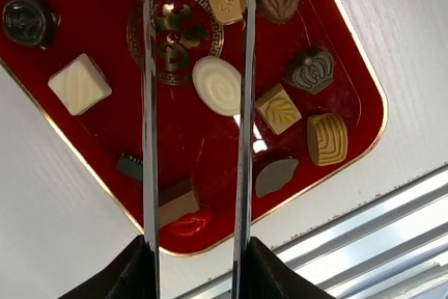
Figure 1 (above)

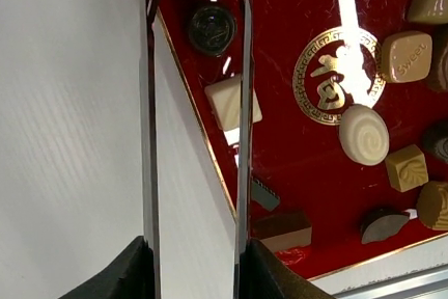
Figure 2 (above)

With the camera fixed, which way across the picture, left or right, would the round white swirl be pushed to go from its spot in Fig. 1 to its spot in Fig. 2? right
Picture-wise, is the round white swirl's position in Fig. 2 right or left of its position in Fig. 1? right
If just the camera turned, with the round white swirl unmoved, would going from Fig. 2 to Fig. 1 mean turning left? no
